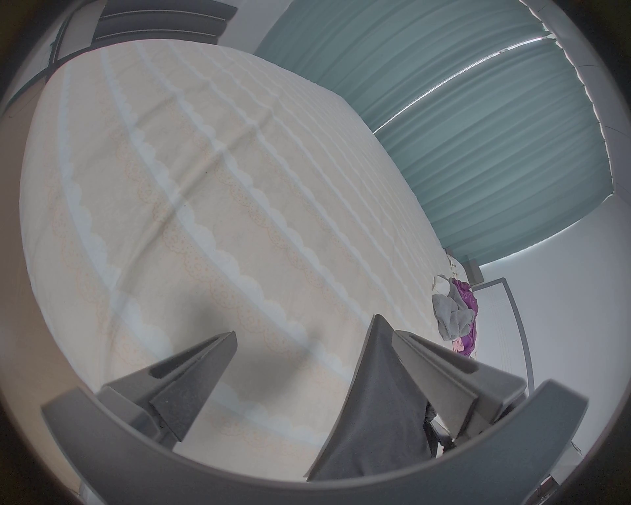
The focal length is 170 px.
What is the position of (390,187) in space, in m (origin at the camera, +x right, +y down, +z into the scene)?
(0.282, -0.243, 0.584)

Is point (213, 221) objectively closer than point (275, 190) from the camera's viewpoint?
Yes

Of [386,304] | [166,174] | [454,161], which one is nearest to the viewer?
[166,174]

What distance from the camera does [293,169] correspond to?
0.231m

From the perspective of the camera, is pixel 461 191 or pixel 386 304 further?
pixel 461 191

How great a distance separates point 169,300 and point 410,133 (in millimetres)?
1651

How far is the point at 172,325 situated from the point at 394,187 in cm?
77.7

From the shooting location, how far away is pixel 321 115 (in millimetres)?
423

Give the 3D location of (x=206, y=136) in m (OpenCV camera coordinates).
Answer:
(-0.122, -0.131, 0.148)

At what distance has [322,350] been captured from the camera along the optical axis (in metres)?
0.157

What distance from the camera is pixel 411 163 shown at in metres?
1.217

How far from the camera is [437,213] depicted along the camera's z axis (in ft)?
4.411

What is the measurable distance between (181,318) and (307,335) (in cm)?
10.8

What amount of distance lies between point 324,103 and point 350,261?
2.149ft

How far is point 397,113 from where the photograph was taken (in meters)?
1.036

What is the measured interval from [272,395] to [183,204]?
0.171m

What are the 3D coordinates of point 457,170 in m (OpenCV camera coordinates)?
(1.173, -0.678, 1.052)

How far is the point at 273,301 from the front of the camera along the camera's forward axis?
144 mm

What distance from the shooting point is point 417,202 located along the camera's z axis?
1.031m

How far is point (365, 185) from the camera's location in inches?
15.86

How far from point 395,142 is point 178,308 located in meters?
1.636

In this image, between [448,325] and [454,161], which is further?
[454,161]

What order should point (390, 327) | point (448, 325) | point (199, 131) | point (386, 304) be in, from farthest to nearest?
point (448, 325)
point (386, 304)
point (390, 327)
point (199, 131)
